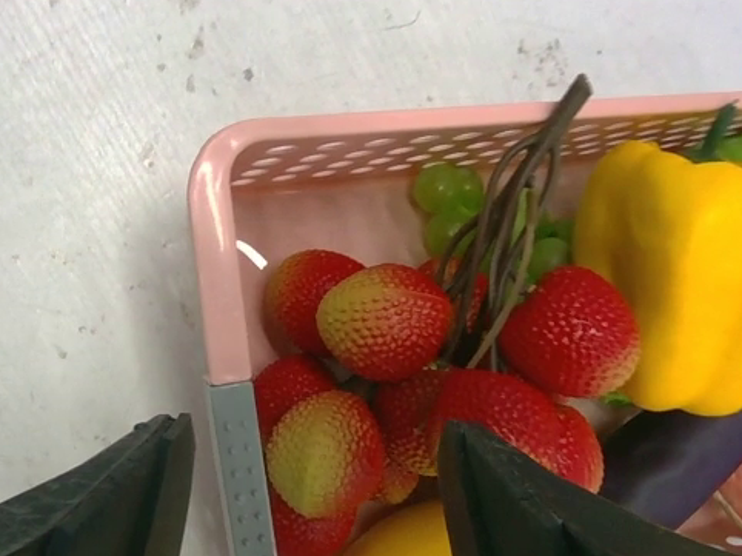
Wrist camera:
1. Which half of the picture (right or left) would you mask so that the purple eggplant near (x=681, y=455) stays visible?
left
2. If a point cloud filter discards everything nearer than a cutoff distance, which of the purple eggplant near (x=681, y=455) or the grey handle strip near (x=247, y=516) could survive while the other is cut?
the purple eggplant
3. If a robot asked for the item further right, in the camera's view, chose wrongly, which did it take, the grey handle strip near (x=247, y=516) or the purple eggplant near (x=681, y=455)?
the grey handle strip
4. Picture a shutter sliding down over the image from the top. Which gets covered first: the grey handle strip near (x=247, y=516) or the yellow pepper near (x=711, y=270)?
the yellow pepper
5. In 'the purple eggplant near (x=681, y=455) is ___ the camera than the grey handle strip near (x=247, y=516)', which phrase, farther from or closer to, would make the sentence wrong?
closer to
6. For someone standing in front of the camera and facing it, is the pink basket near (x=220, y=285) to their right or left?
right
